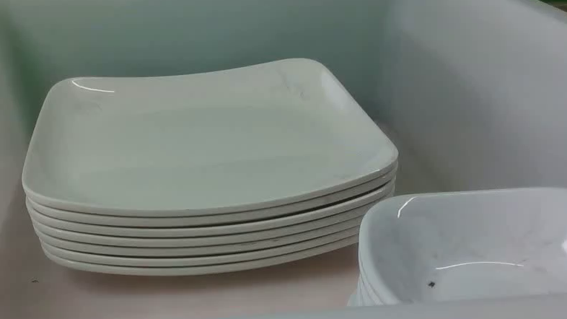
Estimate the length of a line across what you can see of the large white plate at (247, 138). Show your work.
Real size ≈ 22.5 cm
Edges: (27, 156), (376, 126)
Size in the image = √((376 − 27)² + (156 − 126)²) = 350 px
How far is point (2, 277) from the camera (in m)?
0.426
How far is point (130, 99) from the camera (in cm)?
52.5
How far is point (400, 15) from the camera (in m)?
0.545
